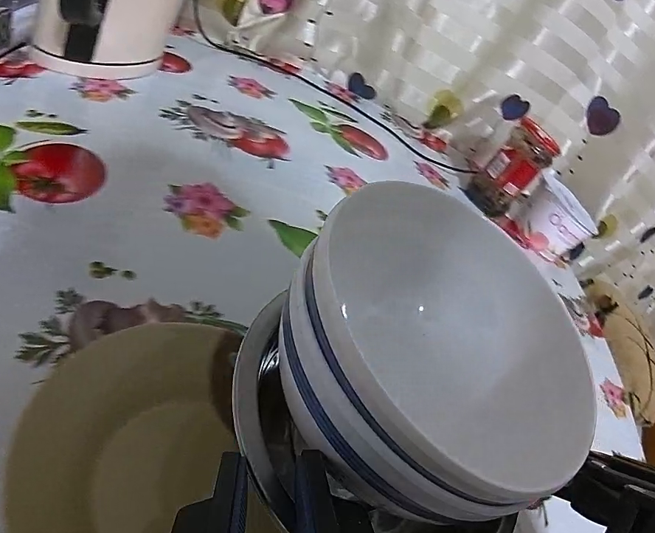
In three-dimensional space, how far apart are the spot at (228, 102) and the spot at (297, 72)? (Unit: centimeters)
19.7 cm
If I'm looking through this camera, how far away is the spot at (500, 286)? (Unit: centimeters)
16.7 cm
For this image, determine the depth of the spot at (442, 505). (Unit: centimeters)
9.8 cm
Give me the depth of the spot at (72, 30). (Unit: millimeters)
316 mm
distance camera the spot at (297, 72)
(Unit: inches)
23.3 in
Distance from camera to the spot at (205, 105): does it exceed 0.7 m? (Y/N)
N
